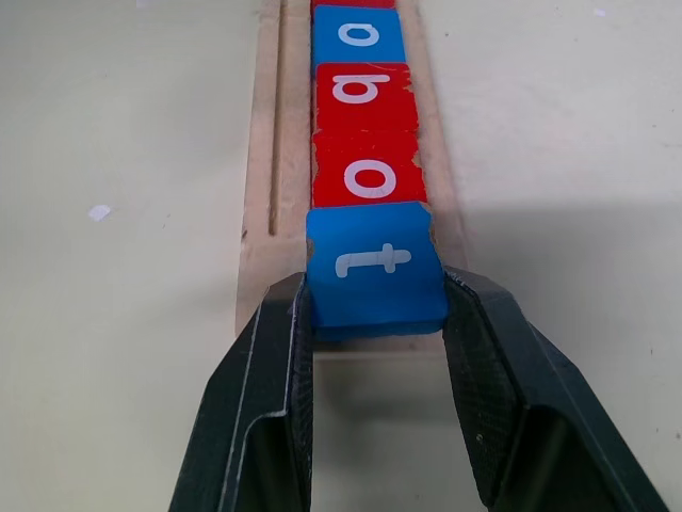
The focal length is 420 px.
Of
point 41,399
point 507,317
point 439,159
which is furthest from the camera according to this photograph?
point 439,159

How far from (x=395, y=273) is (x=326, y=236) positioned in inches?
0.72

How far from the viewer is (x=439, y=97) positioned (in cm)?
14.3

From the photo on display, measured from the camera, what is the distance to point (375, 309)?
8.8cm

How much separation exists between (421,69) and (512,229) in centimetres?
6.7

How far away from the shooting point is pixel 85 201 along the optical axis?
11.8 cm

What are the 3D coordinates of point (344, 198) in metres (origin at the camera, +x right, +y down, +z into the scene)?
(0.002, -0.014, 0.104)

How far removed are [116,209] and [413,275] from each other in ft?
0.277

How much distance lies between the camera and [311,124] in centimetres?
13.0

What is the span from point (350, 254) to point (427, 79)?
85 mm

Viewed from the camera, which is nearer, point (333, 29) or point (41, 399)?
point (41, 399)

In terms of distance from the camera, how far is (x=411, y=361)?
0.100 m

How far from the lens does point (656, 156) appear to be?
138 millimetres

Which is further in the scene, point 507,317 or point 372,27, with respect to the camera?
point 372,27

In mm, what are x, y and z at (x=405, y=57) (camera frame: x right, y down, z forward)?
(23, -65, 137)

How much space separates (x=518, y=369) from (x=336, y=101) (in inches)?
3.65

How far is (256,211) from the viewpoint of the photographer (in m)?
0.115

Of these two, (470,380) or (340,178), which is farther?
(340,178)

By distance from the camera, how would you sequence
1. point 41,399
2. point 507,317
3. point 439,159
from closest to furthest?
point 507,317, point 41,399, point 439,159

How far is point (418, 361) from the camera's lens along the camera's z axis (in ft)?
0.326

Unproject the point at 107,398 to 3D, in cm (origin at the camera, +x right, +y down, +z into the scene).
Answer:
(-5.1, 3.2, 9.3)

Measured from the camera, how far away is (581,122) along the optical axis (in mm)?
143

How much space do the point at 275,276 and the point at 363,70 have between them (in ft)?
0.238
